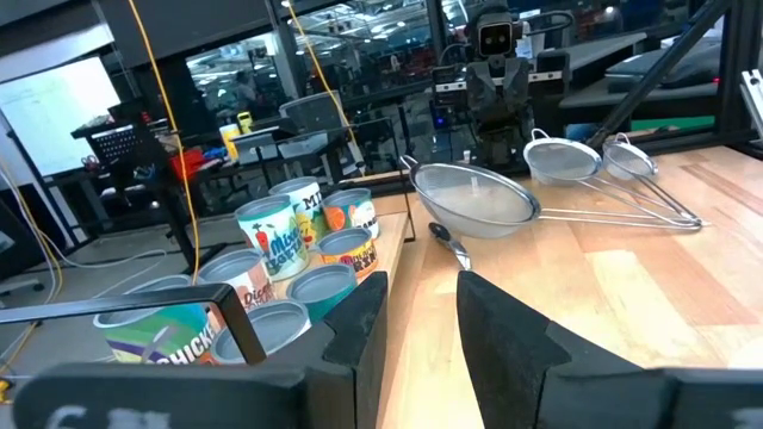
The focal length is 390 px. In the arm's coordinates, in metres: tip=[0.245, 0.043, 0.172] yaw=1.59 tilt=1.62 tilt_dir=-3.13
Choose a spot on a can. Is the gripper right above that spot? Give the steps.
Can: at (266, 216)
Going straight down, the gripper lands: below the picture
Offset right in the picture ≈ -0.151 m
Offset up in the picture ≈ 0.302 m
Picture right, in the arm's axes = (cos(yaw), sin(yaw)) = (cos(1.59), sin(1.59)) = (-0.019, 1.000)
Picture up, in the arm's axes = (-sin(yaw), cos(yaw)) = (-1.000, -0.019)
Move = offset right · picture right + offset up · picture up = -0.151 · (-0.019, 1.000) + 0.302 · (-1.000, -0.019) = (-0.299, -0.157) m
New position = tip + move = (0.245, 0.043) + (-0.299, -0.157) = (-0.054, -0.114) m
Length of the move = √((-0.299)² + (-0.157)²) = 0.338 m
Lined up (within 0.02 m)? 0.338 ≥ 0.02, so no
